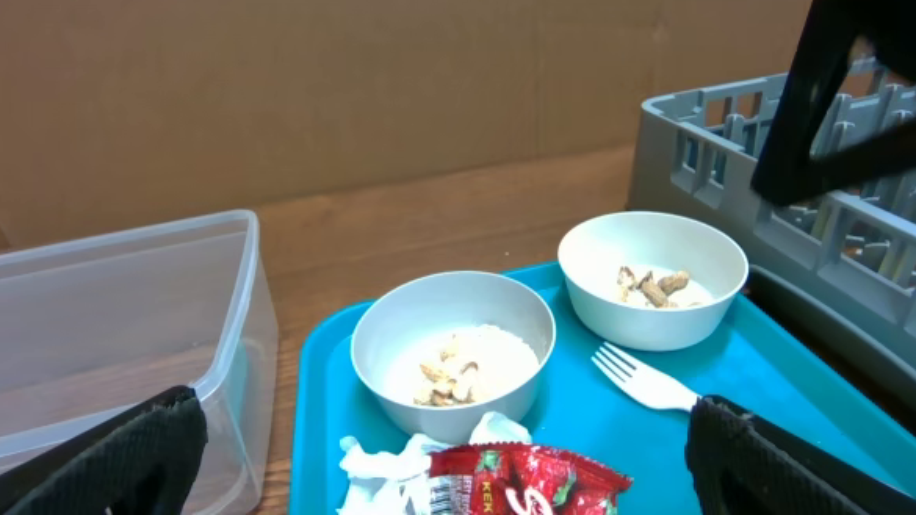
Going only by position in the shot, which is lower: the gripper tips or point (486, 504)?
Point (486, 504)

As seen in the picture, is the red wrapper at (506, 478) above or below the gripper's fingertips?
Below

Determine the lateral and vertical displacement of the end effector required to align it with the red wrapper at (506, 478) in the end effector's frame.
0.9 inches right, 3.7 inches down

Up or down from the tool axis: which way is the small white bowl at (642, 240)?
Down

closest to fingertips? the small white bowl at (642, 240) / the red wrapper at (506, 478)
The red wrapper

